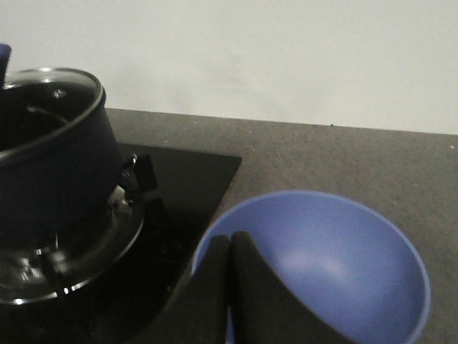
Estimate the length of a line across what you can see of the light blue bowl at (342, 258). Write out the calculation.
Real span ≈ 14.4 cm
Edge pixels: (224, 214), (429, 304)
Span in the image = √((429 - 224)² + (304 - 214)²) = 224 px
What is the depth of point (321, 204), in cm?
28.4
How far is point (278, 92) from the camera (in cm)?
51.8
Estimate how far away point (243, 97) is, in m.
0.539
